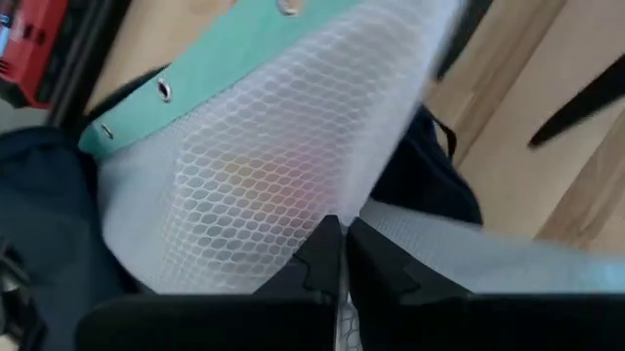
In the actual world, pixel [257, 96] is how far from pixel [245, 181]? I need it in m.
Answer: 0.030 m.
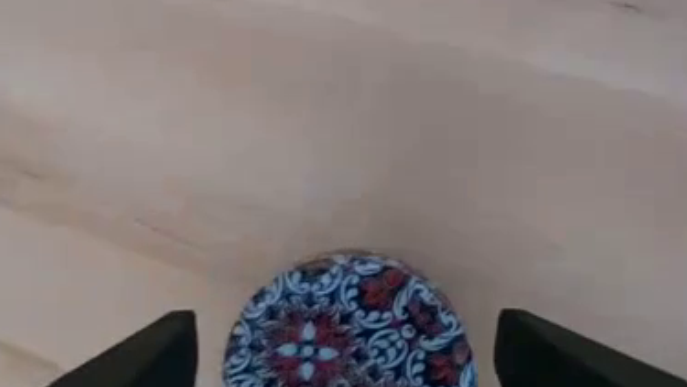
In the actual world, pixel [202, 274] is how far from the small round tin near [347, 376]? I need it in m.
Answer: 0.067 m.
